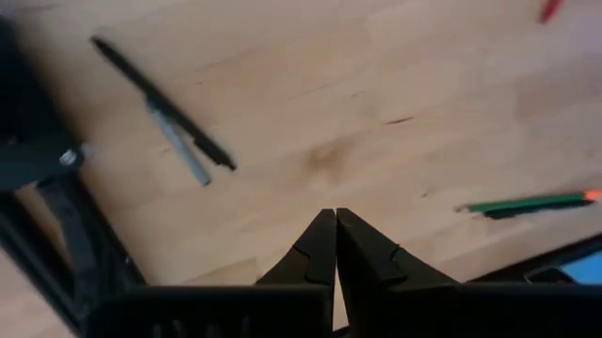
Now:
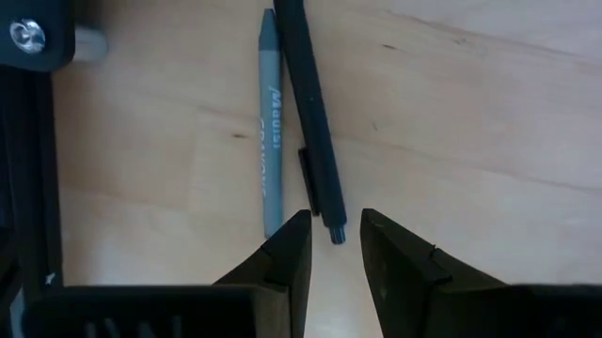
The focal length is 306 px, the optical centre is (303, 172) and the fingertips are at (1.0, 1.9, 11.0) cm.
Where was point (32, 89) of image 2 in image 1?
[74, 179]
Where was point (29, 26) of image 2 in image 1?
[67, 154]
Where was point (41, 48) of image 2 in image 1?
[74, 160]
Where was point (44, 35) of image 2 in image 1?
[73, 154]
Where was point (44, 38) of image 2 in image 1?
[74, 155]
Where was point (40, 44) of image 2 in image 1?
[73, 159]
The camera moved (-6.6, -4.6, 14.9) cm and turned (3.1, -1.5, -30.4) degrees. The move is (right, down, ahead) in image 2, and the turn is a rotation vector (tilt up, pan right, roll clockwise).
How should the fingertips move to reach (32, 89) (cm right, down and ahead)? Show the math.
Same point in image 1: (74, 179)
Lens distortion: small
With the camera's turn undone = (74, 179) rotated by (-3.1, 1.5, 30.4) degrees = (110, 83)
Disparity in x = 110 − 32 = 78 px
Pixels from centre = 110 − 303 = -193 px
Depth = (focal length × move right − pixels from centre × move ahead) ÷ disparity = (306 × (-6.6) − (-193) × 14.9) ÷ 78 = (-2019.6 − (-2875.7)) ÷ 78 = 856.1 ÷ 78 = 11.0 cm
Right of the camera ≈ -9.9 cm
Down from the camera ≈ -3.0 cm
Offset = (right, down, depth) − fingertips = (-9.9, -3.0, 11.0) − (1.0, 1.9, 11.0) = (-10.9, -4.9, 0.0) cm
Between the fingers? no
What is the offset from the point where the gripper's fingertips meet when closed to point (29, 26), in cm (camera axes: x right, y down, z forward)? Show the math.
Same point in image 1: (67, 154)
Lens distortion: too large to triangulate
Depth ≈ 9.1 cm
Right of the camera = (x − centre x) × depth ÷ focal length = (29 − 303) × 9.1 ÷ 306 = -8.1 cm
Down from the camera = (y − centre y) × depth ÷ focal length = (26 − 172) × 9.1 ÷ 306 = -4.3 cm
Offset = (right, down, depth) − fingertips = (-8.1, -4.3, 9.1) − (1.0, 1.9, 11.0) = (-9.1, -6.2, -1.9) cm
Between the fingers? no
